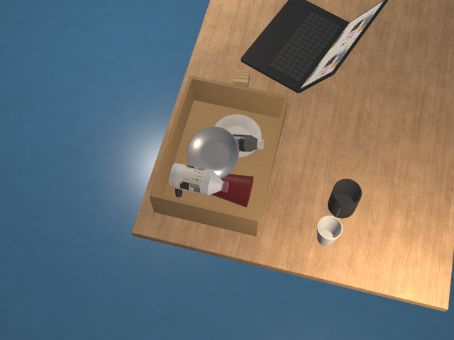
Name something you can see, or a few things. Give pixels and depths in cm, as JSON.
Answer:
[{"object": "cube", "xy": [241, 78], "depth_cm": 188.6}, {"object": "cup", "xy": [237, 189], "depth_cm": 167.9}]

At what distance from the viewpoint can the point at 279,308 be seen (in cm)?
254.8

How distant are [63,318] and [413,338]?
1447mm

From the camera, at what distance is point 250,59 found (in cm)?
195.7

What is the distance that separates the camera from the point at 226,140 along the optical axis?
171.2 cm

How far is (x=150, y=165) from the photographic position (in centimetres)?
283.8

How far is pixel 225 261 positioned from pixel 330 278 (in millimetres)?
1026

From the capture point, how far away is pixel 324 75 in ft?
5.804

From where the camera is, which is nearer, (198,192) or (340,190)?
(198,192)

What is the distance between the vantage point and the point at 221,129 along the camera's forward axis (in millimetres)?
1694

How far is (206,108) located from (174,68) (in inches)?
49.04

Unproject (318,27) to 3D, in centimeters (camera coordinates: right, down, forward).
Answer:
(30.3, -47.2, 201.0)

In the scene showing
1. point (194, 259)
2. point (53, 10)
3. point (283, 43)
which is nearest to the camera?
point (283, 43)

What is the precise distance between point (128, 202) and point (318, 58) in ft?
3.937

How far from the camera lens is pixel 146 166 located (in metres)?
2.835

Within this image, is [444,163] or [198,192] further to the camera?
[444,163]

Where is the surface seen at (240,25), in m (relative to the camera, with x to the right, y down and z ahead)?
(0.044, -0.484, 2.031)

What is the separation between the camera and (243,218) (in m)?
1.609
